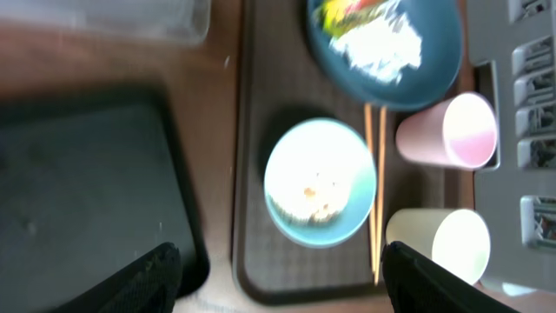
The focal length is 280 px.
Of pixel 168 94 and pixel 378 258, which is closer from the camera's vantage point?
pixel 168 94

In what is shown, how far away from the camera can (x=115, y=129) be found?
0.855ft

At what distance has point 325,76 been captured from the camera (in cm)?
33.4

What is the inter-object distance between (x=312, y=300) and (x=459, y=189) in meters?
0.254

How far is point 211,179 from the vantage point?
0.950 ft

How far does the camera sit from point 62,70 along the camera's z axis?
251 millimetres

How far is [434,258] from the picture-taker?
0.872 feet

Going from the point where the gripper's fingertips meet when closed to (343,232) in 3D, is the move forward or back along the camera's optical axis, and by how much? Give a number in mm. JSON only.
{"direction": "forward", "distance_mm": 185}

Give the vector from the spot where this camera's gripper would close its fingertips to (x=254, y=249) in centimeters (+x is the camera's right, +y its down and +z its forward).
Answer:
(-2.6, 6.4, 20.2)

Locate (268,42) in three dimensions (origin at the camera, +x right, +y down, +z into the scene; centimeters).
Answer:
(-1.2, -12.8, 31.4)

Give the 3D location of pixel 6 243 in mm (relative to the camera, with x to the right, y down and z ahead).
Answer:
(-226, 71, 231)

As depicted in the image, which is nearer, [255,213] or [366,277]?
[255,213]

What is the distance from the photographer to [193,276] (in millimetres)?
269

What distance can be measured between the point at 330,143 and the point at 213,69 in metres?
0.146

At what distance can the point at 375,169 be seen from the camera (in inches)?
13.72

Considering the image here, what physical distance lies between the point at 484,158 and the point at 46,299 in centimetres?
43.4

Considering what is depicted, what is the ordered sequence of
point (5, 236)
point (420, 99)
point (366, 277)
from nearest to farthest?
point (5, 236) < point (420, 99) < point (366, 277)

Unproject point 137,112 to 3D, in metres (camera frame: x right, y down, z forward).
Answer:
(-0.135, -0.042, 0.267)

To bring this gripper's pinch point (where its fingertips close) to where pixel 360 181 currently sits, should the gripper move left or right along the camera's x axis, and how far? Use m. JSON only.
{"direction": "right", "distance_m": 0.088}

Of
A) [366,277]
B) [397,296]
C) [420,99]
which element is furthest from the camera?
[366,277]

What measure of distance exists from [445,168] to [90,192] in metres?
0.418

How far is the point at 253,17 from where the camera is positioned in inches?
12.19

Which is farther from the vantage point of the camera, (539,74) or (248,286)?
(539,74)

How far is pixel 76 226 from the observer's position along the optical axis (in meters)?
0.247

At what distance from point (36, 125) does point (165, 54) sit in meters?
0.128

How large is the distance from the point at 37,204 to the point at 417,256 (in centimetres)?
29.3

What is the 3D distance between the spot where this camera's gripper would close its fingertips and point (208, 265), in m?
0.201
